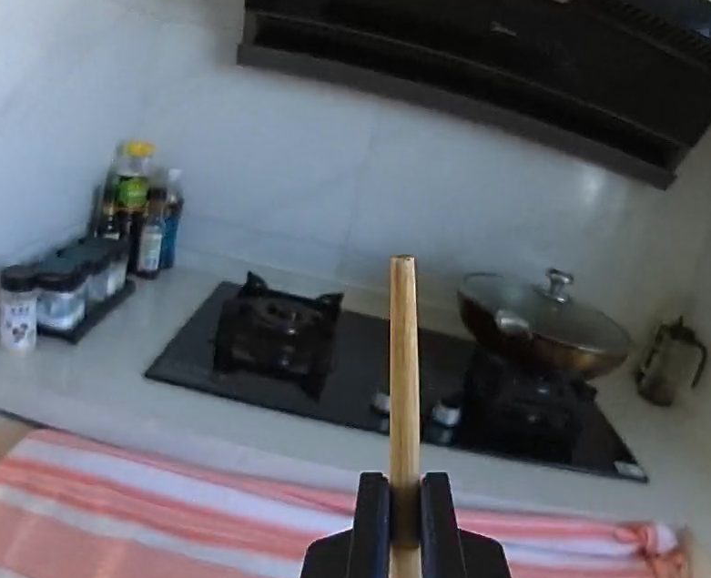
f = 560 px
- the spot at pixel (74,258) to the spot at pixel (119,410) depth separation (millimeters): 160
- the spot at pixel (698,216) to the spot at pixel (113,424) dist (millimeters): 1209
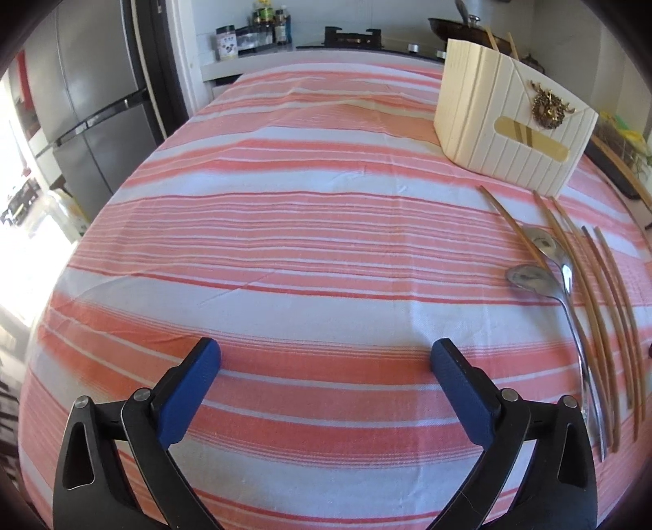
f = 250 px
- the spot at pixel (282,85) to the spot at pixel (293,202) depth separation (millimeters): 208
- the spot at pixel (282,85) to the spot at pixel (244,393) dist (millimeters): 488
